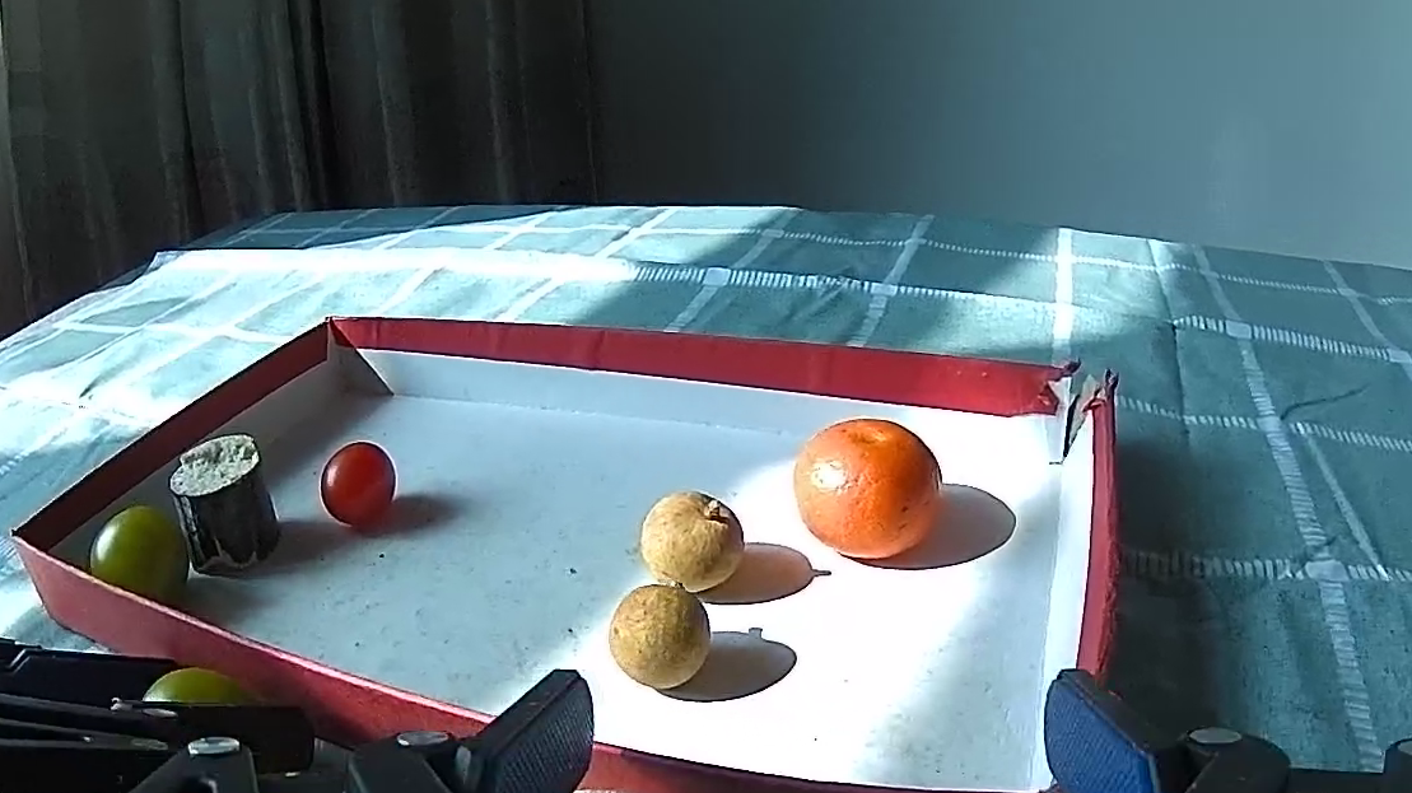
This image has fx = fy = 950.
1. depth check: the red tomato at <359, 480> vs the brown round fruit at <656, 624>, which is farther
red tomato
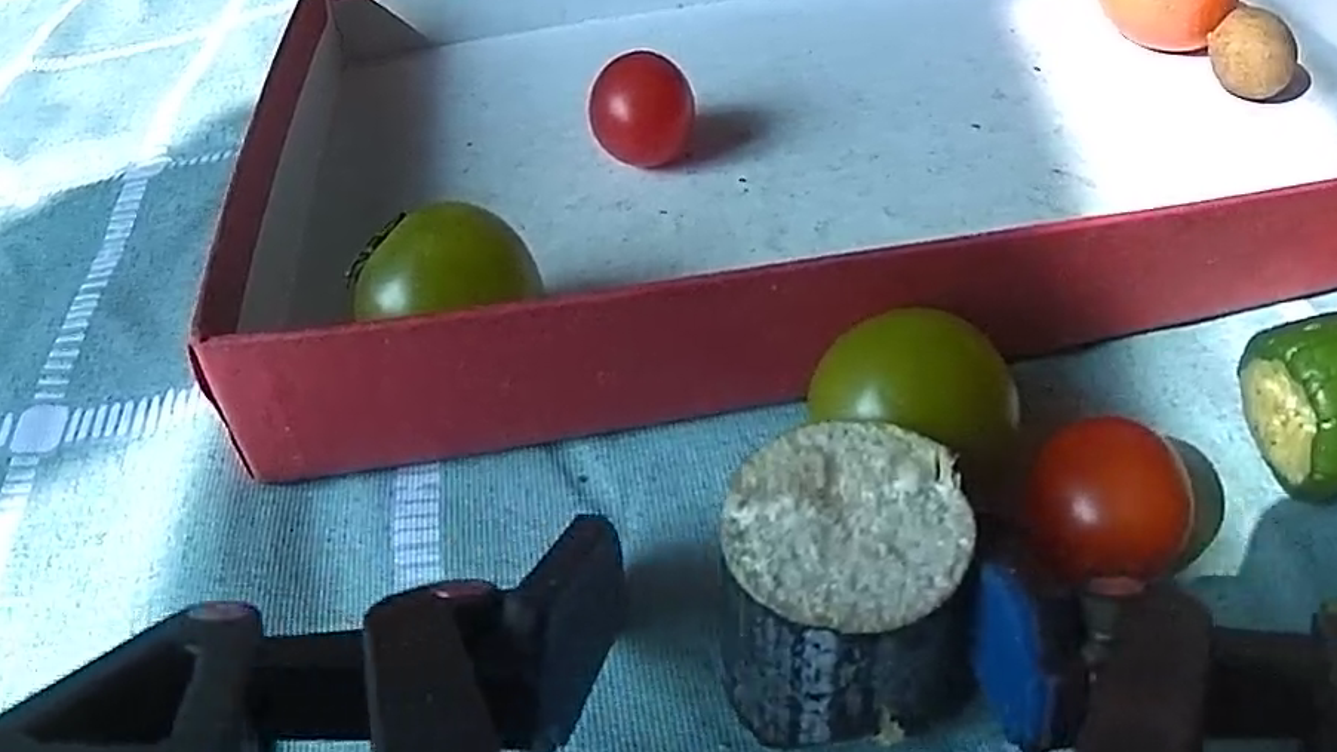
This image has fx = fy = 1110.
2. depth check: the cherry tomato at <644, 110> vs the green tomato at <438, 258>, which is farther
cherry tomato
